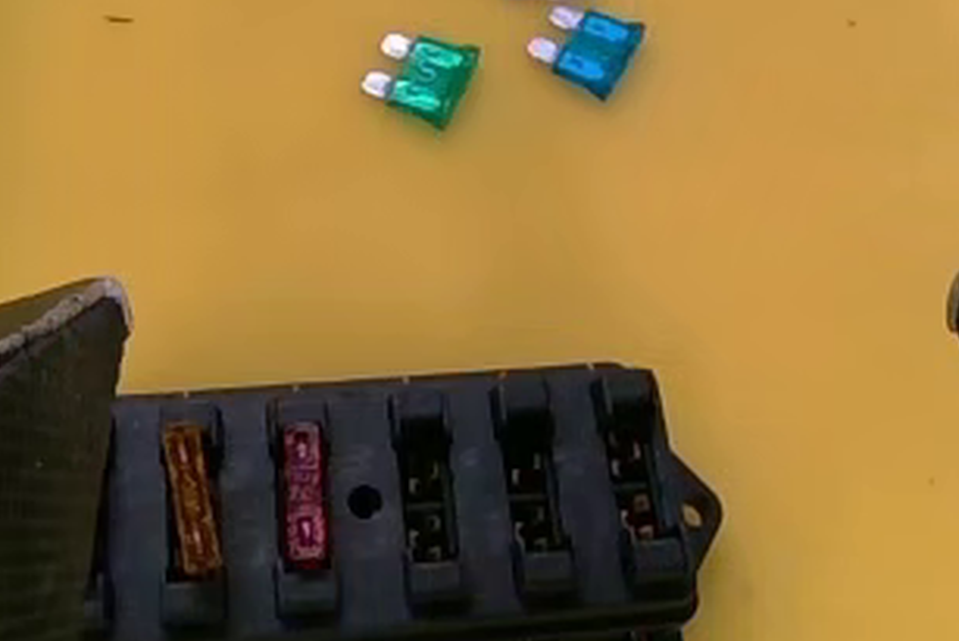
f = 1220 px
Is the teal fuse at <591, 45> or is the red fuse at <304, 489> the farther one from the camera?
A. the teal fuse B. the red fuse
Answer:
A
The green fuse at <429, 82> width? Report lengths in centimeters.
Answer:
1.9 centimeters.
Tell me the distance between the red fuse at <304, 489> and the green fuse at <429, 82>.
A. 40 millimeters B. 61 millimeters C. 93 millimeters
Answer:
C
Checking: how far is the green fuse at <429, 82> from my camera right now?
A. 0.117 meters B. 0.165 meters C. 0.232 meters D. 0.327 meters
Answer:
C
